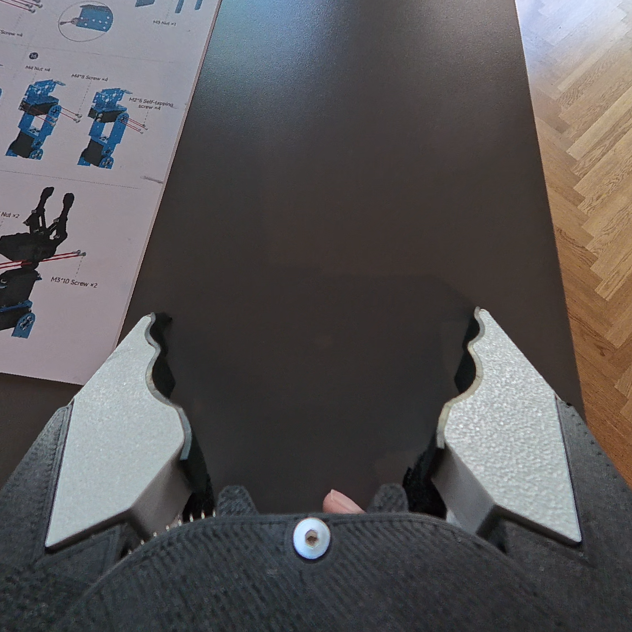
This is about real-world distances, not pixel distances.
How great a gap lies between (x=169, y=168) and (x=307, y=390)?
137mm

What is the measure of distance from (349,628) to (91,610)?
0.036 meters

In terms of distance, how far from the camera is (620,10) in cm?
164.9

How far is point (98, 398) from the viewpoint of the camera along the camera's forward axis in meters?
0.081

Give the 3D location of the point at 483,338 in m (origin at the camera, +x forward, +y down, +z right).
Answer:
(0.104, 0.008, 0.057)

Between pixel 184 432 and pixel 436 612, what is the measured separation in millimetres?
58

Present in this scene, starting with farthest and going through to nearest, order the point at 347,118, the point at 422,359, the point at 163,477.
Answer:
the point at 347,118 → the point at 422,359 → the point at 163,477

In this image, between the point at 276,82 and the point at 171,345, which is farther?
the point at 276,82

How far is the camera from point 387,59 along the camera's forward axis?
0.604 feet

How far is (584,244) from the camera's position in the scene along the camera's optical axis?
1304 mm

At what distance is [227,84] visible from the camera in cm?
18.0

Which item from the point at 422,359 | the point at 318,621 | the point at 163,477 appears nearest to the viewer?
the point at 318,621

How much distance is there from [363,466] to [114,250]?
0.156 meters

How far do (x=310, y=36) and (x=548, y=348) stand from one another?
218 mm

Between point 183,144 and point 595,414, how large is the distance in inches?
60.63

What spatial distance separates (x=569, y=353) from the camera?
136 millimetres

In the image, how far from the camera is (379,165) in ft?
0.543

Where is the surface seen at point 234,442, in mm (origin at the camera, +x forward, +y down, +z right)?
(129, 55, -35)

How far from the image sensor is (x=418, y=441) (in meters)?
0.129

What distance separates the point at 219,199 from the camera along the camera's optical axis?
160mm

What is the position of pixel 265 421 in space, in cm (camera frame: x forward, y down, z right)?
(13.2, 4.6, -2.2)

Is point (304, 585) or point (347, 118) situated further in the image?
point (347, 118)
